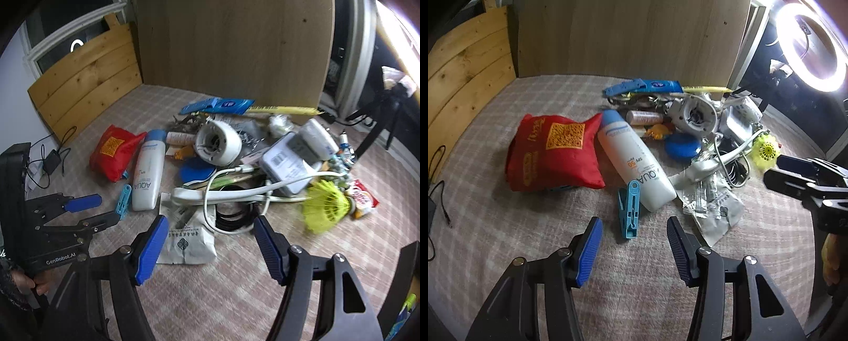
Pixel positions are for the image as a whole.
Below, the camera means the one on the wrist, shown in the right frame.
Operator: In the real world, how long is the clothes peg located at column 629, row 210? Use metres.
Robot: I'd guess 0.055 m.
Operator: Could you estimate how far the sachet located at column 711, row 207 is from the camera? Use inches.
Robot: It's roughly 6.7 in from the lens.
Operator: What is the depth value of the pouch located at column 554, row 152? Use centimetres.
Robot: I'd say 13.0 cm.
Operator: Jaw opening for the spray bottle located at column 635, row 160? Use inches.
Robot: I'd estimate 1.8 in.
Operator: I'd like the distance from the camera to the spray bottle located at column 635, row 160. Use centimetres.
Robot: Looks like 17.0 cm.
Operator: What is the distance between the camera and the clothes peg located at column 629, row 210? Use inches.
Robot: Close to 5.8 in.
